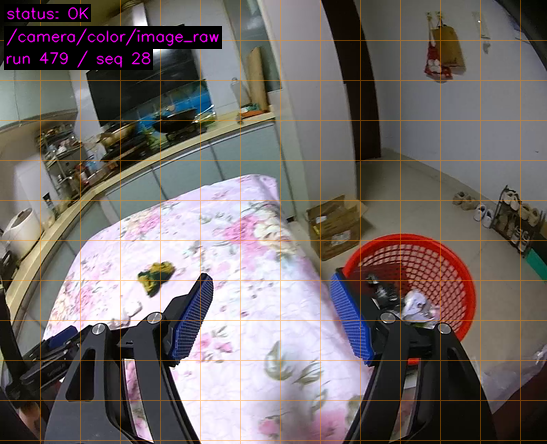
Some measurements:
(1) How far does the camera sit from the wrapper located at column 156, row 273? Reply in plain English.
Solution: Close to 30.3 cm.
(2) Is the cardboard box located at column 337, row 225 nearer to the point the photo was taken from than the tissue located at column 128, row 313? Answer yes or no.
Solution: No
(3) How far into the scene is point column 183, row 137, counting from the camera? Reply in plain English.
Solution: Approximately 119.3 cm.
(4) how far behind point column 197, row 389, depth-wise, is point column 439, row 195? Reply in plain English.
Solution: Estimated 116.5 cm.
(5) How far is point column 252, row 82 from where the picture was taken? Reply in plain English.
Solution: The depth is 109.4 cm.
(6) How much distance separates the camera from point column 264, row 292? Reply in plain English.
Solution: The camera is 25.6 cm from point column 264, row 292.
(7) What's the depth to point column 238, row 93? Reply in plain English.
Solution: Depth: 134.2 cm.
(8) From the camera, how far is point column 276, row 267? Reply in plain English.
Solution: About 28.7 cm from the camera.
